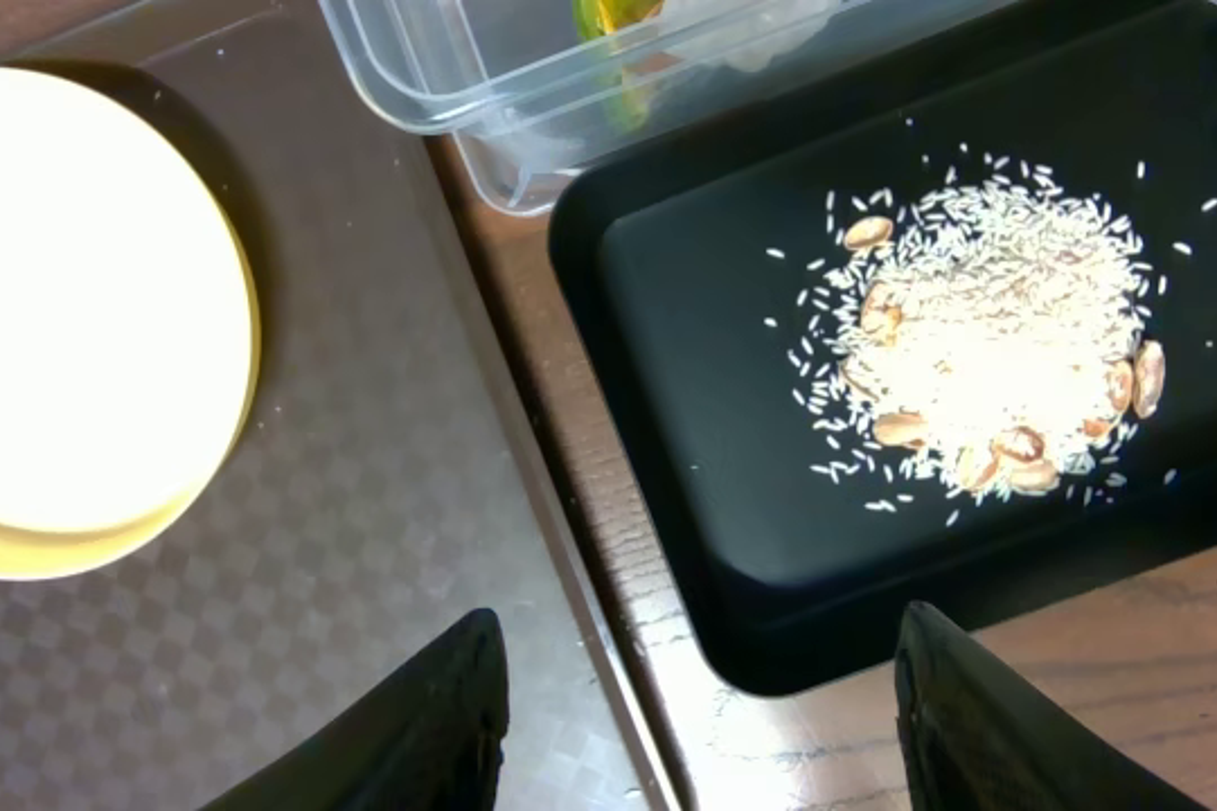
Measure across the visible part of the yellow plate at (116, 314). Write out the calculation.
Actual size ≈ 16.8 cm
Edges: (116, 104), (116, 557)
Size in pixels = 557 - 104 = 453 px
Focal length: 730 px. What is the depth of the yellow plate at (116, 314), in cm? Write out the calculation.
Distance = focal length · actual size / size in pixels = 730 · 16.8 / 453 = 27.1 cm
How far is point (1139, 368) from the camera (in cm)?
27.0
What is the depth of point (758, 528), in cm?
28.2
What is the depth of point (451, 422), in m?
0.282
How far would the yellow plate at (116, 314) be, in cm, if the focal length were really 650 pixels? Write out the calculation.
Distance = focal length · actual size / size in pixels = 650 · 16.8 / 453 = 24.1 cm
